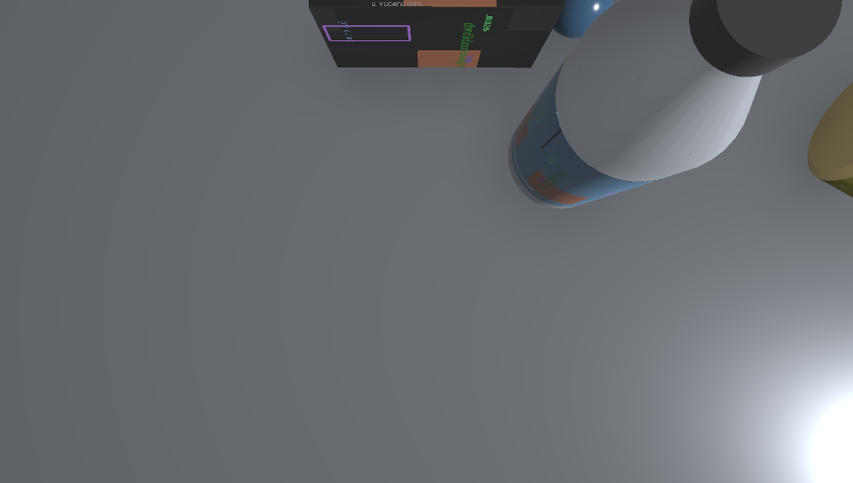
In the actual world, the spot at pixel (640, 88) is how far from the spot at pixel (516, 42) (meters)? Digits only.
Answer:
0.146
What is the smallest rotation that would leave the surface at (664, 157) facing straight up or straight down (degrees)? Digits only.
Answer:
64
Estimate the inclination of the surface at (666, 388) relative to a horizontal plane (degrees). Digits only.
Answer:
0
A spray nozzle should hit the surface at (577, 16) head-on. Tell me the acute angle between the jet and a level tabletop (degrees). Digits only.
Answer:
40
